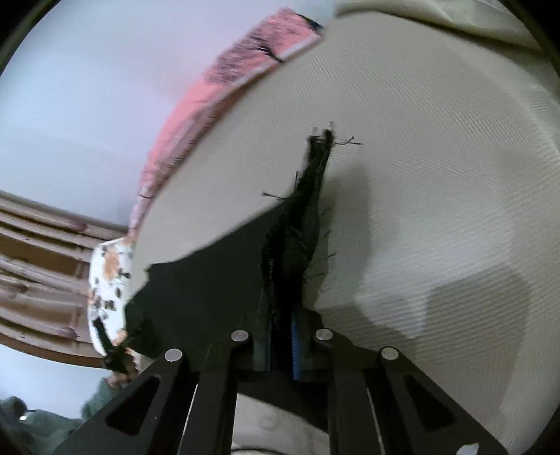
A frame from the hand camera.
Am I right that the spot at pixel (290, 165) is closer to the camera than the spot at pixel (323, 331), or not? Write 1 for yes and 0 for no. 0
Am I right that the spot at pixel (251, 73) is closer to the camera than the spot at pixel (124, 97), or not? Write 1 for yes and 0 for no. 1
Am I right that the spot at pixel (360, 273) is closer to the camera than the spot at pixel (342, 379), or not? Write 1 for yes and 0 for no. 0
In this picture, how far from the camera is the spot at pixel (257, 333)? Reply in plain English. Maybe 7.9cm.
